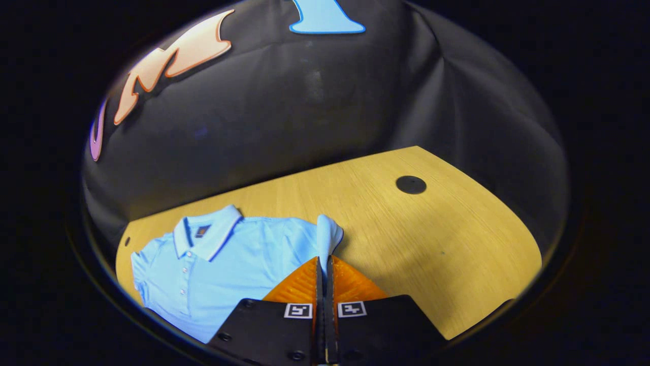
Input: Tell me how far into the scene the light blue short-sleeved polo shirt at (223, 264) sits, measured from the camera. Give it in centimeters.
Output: 16.9
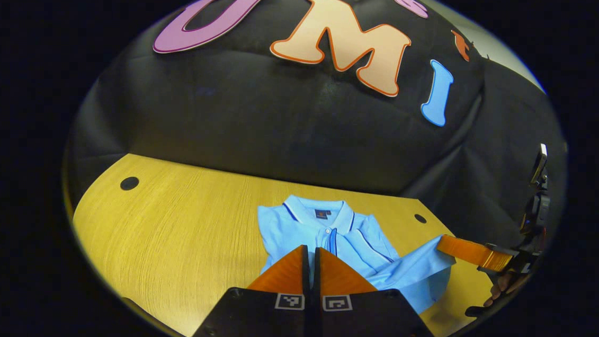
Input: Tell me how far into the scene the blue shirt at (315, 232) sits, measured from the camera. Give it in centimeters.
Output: 26.7
